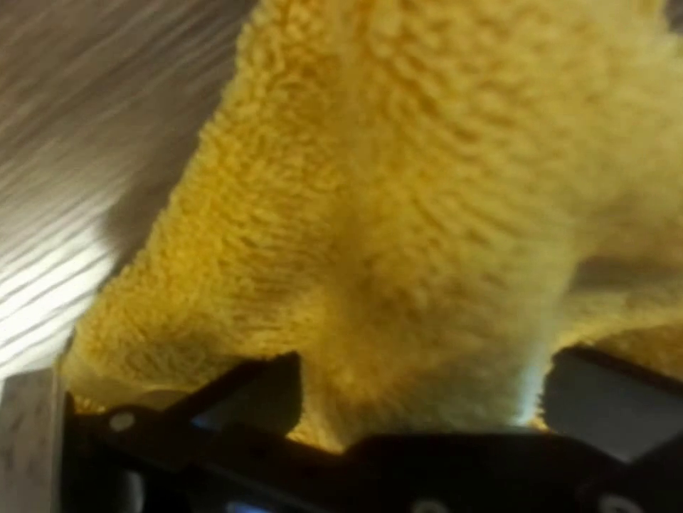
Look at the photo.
Question: Does the camera see the spot at pixel (x=171, y=110) at a greater distance than the spot at pixel (x=43, y=467)?
Answer: yes

Question: Does the camera see the spot at pixel (x=166, y=320) at a greater distance than the spot at pixel (x=504, y=452)?
Answer: yes

Question: Please estimate how far the spot at pixel (x=43, y=467) lies from the spot at pixel (x=504, y=452). Use mm.
Answer: 74

Question: What's the straight distance from the spot at pixel (x=248, y=301) over to the spot at pixel (x=166, y=320) (mm)?
Answer: 19

Question: Estimate how far the spot at pixel (x=109, y=78) lies from the spot at pixel (x=171, y=110) in the physical scene. Use mm.
Answer: 13

Question: How far away does the spot at pixel (x=109, y=78) sit from the point where this was shot (mm)?
Answer: 99

Question: please estimate depth for the spot at pixel (x=248, y=301)
Use mm.
Answer: 115

